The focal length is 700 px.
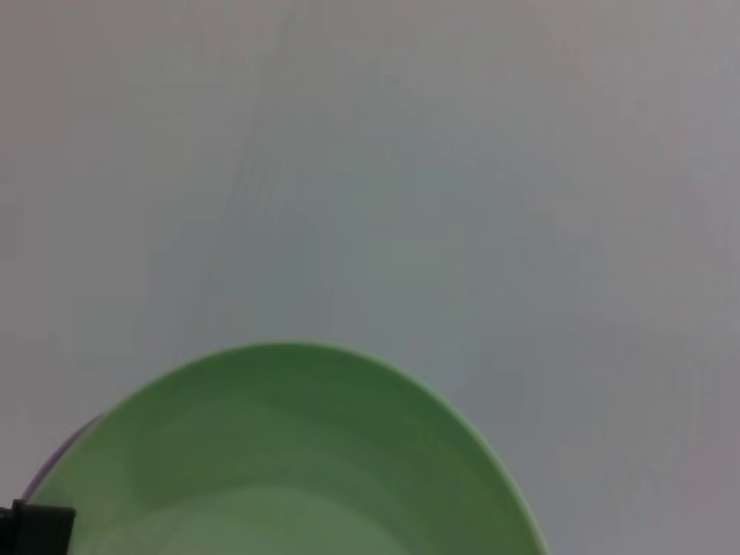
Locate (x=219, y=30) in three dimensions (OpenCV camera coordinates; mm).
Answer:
(-119, -187, 531)

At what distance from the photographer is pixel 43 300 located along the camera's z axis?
0.54 m

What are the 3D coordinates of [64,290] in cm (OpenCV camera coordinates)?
(-23.8, 0.9, 53.6)

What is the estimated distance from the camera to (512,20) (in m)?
0.52

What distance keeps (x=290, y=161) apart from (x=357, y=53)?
0.312 ft

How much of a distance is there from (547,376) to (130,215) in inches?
13.32

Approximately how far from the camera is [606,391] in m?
0.51

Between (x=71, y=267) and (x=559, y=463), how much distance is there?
39.3cm

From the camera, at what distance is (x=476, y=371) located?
20.80 inches

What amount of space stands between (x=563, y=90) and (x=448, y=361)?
0.22 meters

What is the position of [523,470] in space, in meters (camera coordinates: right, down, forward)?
(0.107, 0.141, 0.518)

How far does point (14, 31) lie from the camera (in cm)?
52.6

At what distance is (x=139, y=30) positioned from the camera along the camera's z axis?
53.0 centimetres

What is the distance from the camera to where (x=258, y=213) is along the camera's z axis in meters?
0.54

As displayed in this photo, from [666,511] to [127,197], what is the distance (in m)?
0.45

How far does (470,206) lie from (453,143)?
0.160 ft

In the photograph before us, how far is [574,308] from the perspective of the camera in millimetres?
517

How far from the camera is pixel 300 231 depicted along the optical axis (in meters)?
0.54
